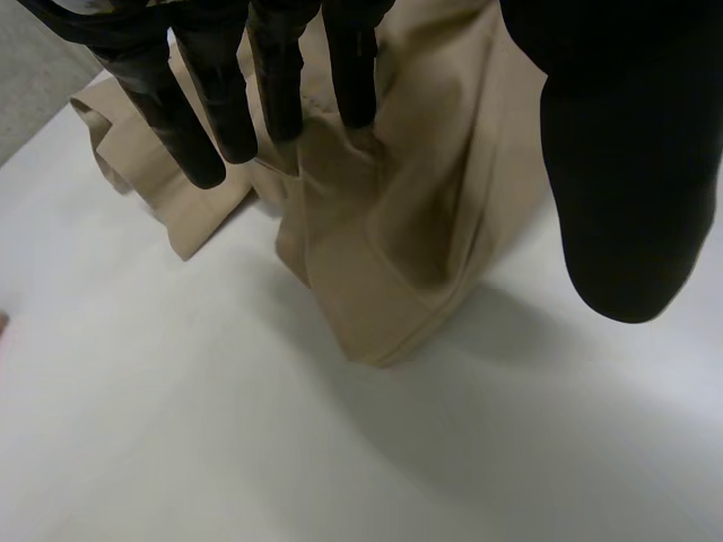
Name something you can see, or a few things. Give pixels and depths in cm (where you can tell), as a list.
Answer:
- bare table (171, 429): 20.4 cm
- tan twill garment (384, 250)

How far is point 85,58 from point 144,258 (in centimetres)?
47.3

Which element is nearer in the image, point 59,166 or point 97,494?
point 97,494

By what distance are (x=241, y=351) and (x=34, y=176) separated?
414mm

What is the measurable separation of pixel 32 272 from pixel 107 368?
6.29 inches

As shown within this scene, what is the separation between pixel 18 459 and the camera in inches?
9.09

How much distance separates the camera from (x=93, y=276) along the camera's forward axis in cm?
29.5

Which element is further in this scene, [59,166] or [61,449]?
[59,166]

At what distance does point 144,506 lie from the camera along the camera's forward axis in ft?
0.62

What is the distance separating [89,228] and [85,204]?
0.04 m

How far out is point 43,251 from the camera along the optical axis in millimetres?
351

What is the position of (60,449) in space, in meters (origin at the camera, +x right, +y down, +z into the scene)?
(-0.154, 0.089, 0.223)

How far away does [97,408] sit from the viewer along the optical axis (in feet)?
0.75

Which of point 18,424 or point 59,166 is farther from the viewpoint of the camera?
point 59,166

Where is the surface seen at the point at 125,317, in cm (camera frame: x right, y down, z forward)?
(-13.8, 2.5, 25.7)

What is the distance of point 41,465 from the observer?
223 mm

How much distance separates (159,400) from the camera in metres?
0.21

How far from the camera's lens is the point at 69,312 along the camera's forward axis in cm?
28.5
